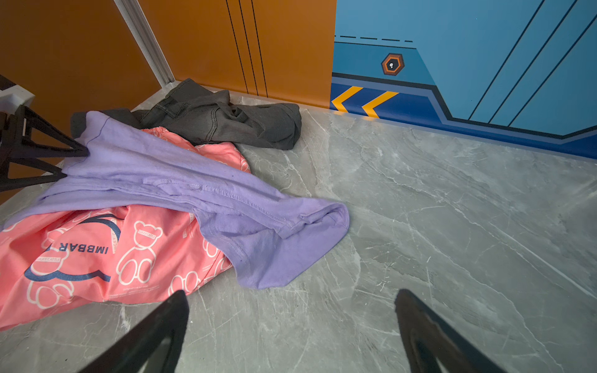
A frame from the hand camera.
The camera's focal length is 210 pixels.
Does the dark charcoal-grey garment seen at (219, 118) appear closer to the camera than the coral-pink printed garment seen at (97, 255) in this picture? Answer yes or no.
No.
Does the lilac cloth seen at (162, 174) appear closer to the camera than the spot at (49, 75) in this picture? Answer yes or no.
Yes.
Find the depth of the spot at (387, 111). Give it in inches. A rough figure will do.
Roughly 21 inches.
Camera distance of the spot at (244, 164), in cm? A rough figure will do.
Roughly 44 centimetres.
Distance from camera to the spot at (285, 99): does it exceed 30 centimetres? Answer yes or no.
Yes.
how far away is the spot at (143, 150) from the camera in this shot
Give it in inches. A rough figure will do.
Roughly 13 inches.
